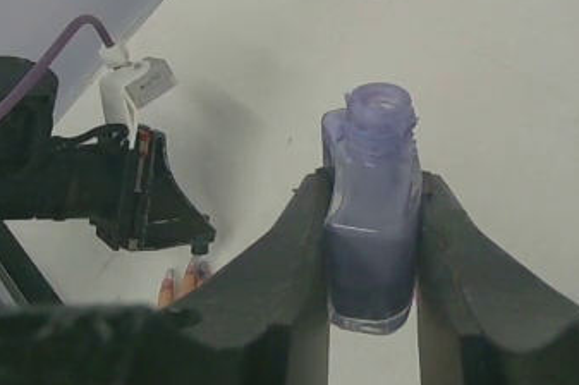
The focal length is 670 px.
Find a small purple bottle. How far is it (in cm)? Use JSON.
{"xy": [371, 224], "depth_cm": 11.8}
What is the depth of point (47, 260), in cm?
71.6
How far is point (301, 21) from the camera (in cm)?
73.6
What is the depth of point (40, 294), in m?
0.699
